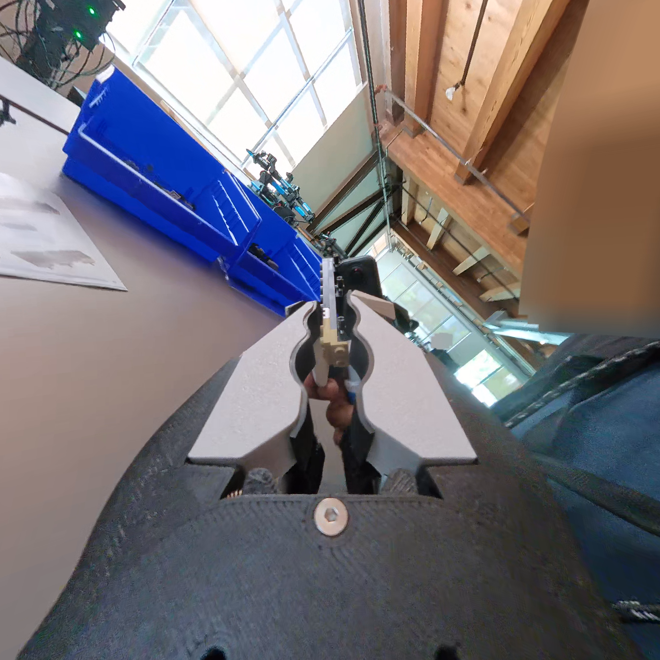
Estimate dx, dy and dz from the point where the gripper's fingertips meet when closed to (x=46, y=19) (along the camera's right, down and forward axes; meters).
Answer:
(-1.037, -1.120, 0.859)

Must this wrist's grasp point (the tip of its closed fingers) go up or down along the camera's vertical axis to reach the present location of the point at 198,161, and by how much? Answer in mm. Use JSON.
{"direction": "up", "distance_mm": 325}

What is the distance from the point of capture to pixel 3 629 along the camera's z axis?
89 mm

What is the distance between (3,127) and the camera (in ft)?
0.926

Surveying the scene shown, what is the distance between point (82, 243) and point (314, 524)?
0.312 meters

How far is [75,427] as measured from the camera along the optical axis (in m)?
0.143

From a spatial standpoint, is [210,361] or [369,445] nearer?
[369,445]

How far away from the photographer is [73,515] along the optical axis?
11.9 cm

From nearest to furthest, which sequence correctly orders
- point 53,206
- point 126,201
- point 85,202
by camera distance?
point 53,206
point 85,202
point 126,201

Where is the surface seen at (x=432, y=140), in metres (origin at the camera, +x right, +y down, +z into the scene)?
(1.753, -3.234, 4.716)

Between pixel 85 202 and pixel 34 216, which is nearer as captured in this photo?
pixel 34 216

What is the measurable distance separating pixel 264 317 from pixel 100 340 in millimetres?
260

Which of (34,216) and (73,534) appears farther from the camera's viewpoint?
(34,216)

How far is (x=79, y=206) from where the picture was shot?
0.283 m

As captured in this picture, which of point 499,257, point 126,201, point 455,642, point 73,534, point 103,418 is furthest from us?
point 499,257

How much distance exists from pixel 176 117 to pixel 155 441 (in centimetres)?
275.5

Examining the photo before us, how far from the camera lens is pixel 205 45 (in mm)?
2408

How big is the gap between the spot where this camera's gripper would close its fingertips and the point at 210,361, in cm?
16.5

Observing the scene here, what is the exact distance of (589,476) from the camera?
161 mm

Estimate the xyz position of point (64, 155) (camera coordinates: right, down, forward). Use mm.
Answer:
(-320, -210, 333)

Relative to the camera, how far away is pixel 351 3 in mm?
2944

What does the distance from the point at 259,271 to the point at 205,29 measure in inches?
126.25

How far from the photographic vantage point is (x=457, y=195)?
467.4 centimetres

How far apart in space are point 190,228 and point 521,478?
43.0 centimetres

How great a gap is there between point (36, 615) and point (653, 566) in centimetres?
25.5

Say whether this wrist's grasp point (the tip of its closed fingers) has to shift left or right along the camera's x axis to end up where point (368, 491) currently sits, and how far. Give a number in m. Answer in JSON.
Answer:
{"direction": "right", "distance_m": 0.028}

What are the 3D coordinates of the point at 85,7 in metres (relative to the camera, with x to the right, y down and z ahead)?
(-0.798, -1.051, 0.902)
